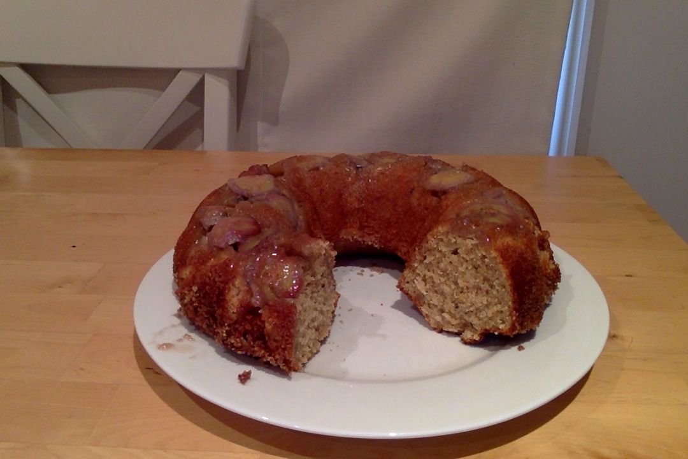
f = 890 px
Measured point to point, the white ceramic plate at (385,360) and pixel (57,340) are 21.9 centimeters apart.
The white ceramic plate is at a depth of 57.6 centimeters.
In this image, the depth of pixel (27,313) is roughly 62.6 centimeters.
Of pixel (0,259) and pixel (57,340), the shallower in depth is pixel (57,340).
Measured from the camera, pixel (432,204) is 67.5 centimeters away.
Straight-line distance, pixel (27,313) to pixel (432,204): 30.4 centimeters.
